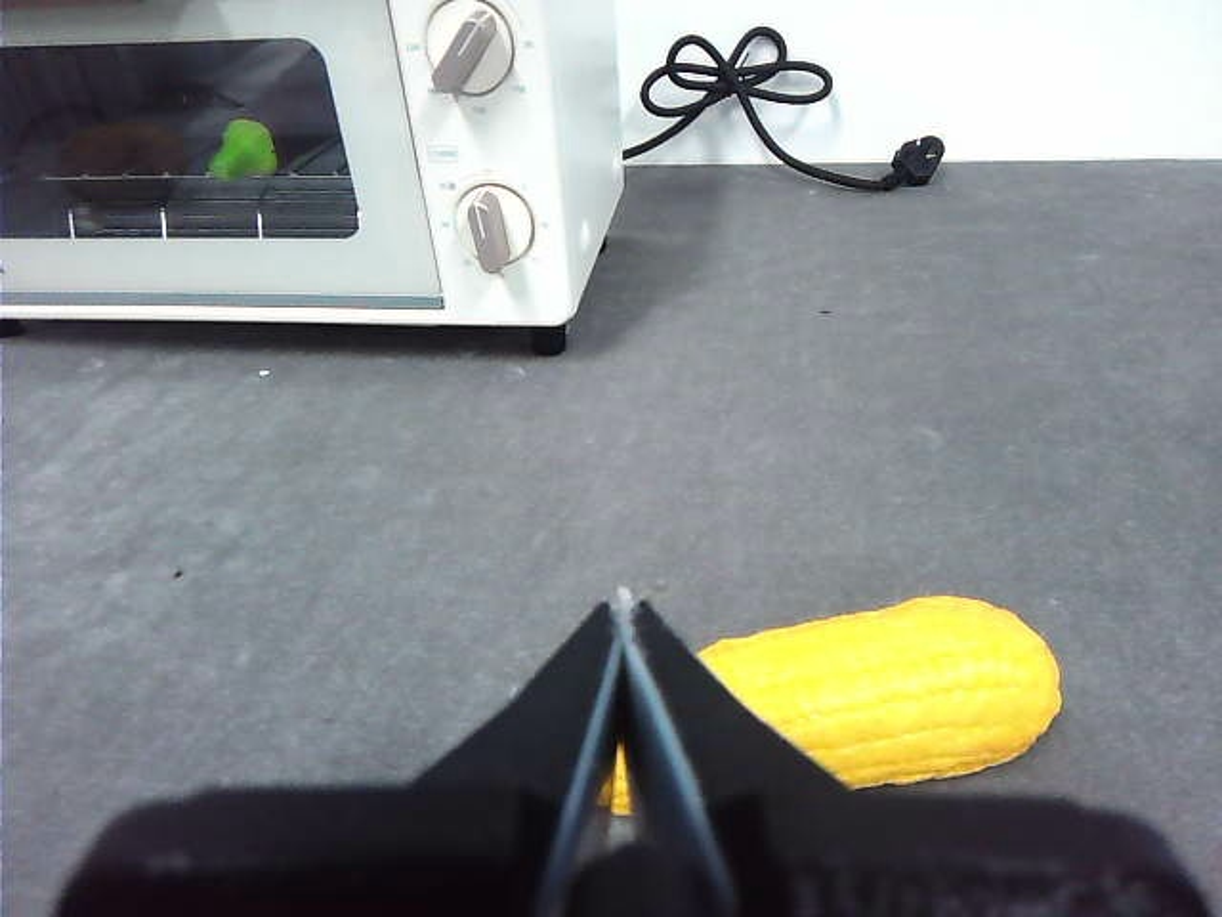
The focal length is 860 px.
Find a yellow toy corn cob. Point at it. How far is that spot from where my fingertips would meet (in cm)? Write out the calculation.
Where the fingertips would meet: at (625, 621), depth: about 13.4 cm
Yellow toy corn cob: at (888, 694), depth: about 21.7 cm
Forward = object depth - fingertip depth = 21.7 - 13.4 = 8.3 cm
Right of the fingertips: about 6.6 cm
Down from the fingertips: about 3.4 cm
Distance = sqrt(forward^2 + right^2 + down^2) = sqrt(8.3^2 + 6.6^2 + 3.4^2) = 11.1 cm
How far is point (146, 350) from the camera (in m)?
0.473
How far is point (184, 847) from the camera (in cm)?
5.2
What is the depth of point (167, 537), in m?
0.340
